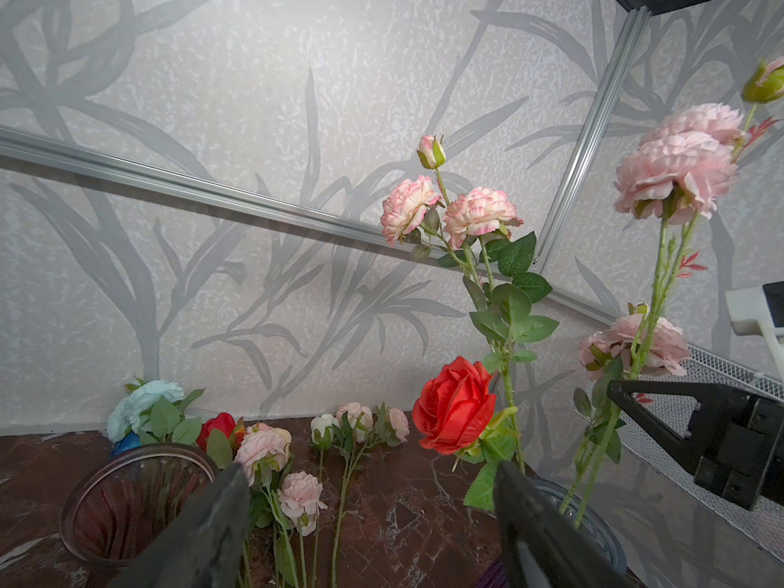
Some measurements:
To slide the dark vase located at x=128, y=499 to the nearest side edge of the photo, which way should it move, right or left?
=> left
Using pixel coordinates with the origin at the top-left corner, does the red rose located at x=455, y=407 have a smaller x value than the dark vase?
=> no
If the picture were flipped upside down, would the red rose located at x=455, y=407 be below the dark vase?
=> yes
